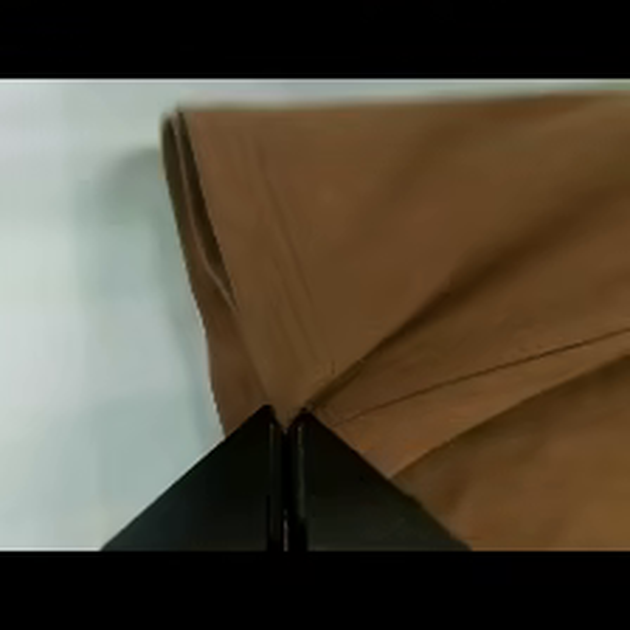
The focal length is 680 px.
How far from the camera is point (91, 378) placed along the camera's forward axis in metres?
0.231

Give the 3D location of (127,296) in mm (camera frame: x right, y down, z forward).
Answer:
(-57, -10, 233)

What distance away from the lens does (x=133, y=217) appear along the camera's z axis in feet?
0.758

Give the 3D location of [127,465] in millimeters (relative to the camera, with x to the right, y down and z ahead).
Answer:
(-59, 50, 240)

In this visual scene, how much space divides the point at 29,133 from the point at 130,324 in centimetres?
7.0

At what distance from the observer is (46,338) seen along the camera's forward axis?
0.735 ft

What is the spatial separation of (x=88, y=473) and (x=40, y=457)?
0.057 ft

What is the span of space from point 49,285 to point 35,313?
0.010 metres

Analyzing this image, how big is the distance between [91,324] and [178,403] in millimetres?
42

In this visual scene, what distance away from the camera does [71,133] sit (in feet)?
0.724

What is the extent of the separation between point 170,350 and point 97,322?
0.090 feet

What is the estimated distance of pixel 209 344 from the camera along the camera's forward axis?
24.5 cm

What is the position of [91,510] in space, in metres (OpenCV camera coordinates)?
(-0.071, 0.065, 0.237)

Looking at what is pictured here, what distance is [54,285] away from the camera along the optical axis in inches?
8.79

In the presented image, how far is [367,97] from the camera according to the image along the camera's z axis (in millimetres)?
262

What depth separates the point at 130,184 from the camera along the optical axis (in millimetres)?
230

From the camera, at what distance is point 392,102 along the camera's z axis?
0.870ft

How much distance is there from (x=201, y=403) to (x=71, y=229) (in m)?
0.076
